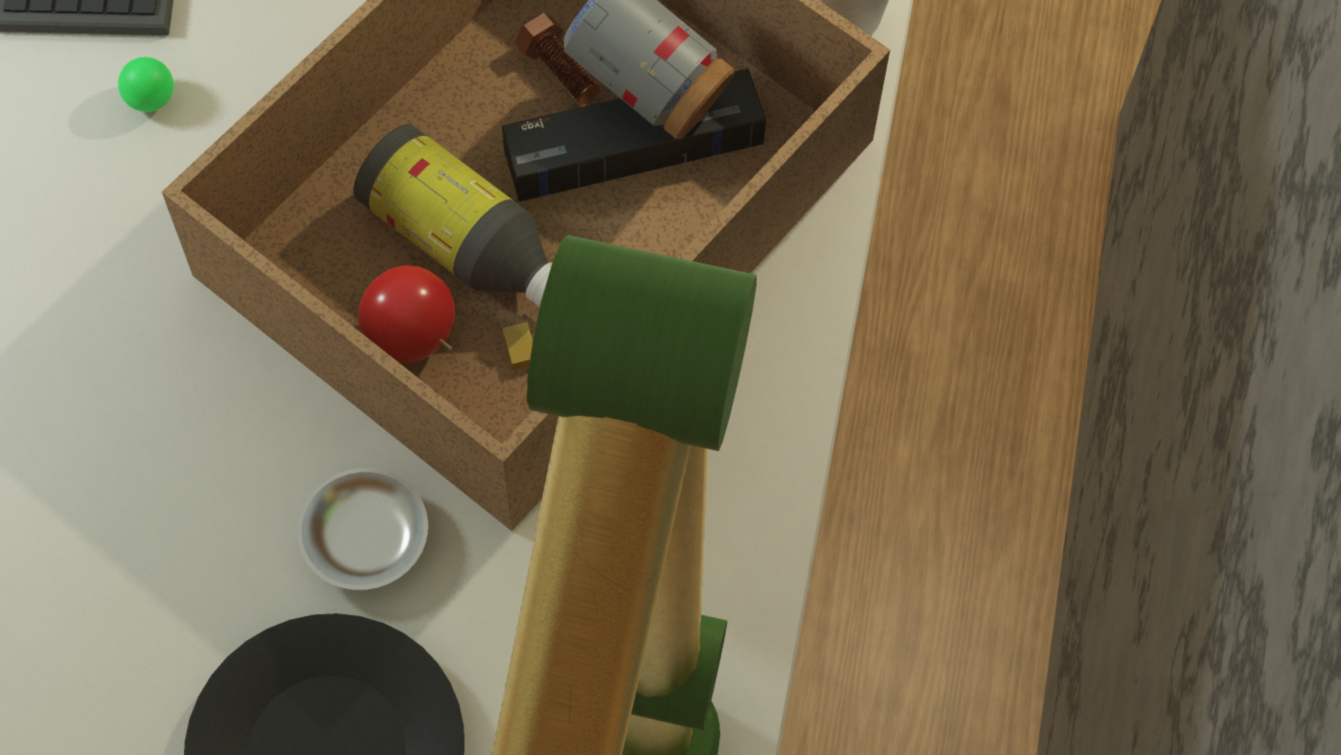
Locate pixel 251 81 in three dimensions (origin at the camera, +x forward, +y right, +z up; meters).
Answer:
(1.684, -0.309, 0.218)

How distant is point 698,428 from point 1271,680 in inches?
27.06

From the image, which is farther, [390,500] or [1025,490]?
[1025,490]

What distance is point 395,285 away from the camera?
5.045 feet

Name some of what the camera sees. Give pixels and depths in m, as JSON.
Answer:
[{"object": "ball", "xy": [146, 84], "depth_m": 1.639}, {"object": "bolt", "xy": [554, 55], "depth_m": 1.667}]

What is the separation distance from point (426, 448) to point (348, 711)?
182mm

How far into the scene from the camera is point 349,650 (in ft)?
4.889

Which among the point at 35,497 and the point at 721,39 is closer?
the point at 35,497

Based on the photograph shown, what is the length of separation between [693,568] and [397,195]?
0.584 meters

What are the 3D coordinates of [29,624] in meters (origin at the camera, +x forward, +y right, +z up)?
(1.505, -0.422, -0.162)

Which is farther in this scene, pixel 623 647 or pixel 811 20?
pixel 811 20

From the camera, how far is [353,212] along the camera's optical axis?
5.369ft

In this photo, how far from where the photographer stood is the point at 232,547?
5.020 ft

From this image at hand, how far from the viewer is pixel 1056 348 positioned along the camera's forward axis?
2648mm

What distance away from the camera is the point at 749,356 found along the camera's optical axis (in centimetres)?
159.7

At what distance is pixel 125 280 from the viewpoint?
1.613 m

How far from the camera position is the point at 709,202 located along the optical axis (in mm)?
1645

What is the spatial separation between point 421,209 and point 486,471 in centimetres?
20.8
